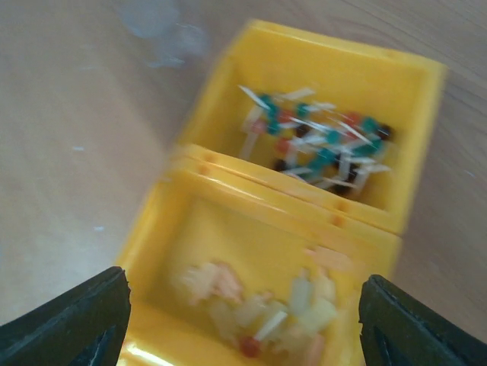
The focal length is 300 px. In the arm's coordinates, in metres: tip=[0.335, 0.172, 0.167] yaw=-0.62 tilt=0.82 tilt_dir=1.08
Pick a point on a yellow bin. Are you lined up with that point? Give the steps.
Yellow bin: at (218, 207)
Spot straight below the gripper: (275, 292)
Error right in the image ~ -0.049 m
Error up in the image ~ 0.070 m
Image right, in the arm's axes = (cos(yaw), sin(yaw)) = (cos(-0.62), sin(-0.62)) = (0.814, -0.581)
Image up, in the arm's axes = (-sin(yaw), cos(yaw)) = (0.581, 0.814)
Move = error right * image right + error up * image up = -0.049 * (0.814, -0.581) + 0.070 * (0.581, 0.814) = (0.001, 0.085) m
Goal = tip + move = (0.335, 0.172) + (0.001, 0.085) = (0.336, 0.257) m
Length of the move = sqrt(0.001**2 + 0.085**2) = 0.085 m
Lined up (within 0.02 m)? 0.085 >= 0.02, so no
